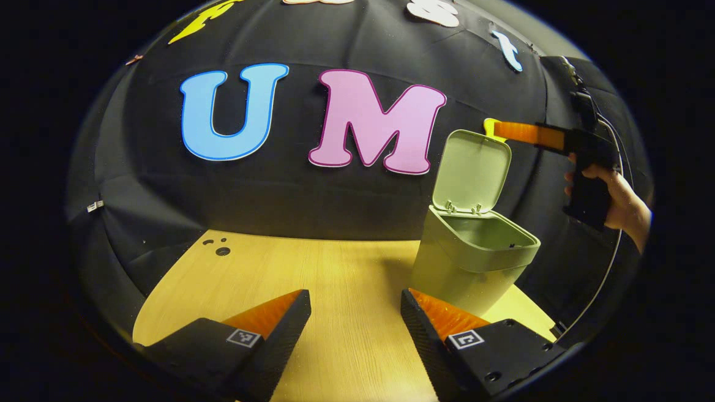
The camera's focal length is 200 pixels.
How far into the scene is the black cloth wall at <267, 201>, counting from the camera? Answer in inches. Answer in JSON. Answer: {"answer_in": 21.2}
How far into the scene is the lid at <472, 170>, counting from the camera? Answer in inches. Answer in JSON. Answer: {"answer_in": 15.0}
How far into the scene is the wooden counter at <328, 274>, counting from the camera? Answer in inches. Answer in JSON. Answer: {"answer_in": 20.5}
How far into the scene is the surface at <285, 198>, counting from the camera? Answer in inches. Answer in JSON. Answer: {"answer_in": 21.4}
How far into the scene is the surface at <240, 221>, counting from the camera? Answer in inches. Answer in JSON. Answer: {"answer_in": 22.8}
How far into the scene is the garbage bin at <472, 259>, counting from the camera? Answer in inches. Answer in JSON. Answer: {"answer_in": 9.3}
